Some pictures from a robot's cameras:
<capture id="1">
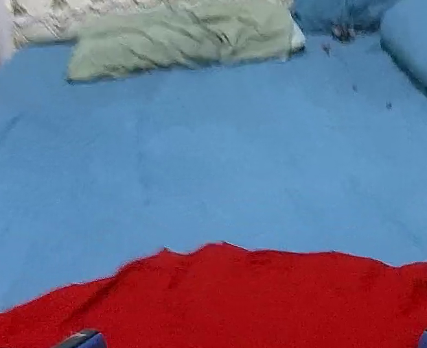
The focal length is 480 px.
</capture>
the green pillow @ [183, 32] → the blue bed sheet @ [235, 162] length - 60.5 cm
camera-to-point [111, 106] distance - 105.4 cm
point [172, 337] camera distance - 46.5 cm
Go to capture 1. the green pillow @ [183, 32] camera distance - 125.7 cm
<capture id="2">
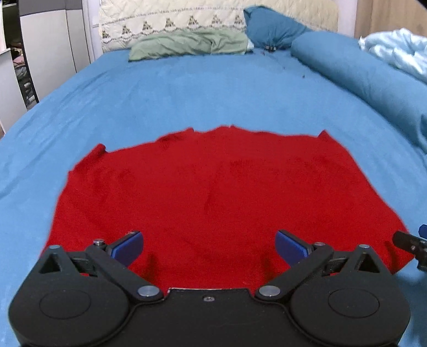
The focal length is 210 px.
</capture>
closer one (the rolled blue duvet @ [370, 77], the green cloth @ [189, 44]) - the rolled blue duvet
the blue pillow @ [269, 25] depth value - 100.1 cm
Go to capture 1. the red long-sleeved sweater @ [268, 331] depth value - 46.0 cm
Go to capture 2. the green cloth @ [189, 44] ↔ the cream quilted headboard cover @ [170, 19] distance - 44.2 cm
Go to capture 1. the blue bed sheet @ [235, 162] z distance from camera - 78.6 cm
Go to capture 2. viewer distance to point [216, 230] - 19.1 cm
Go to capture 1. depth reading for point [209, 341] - 45.6 cm
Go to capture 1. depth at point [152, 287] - 53.2 cm
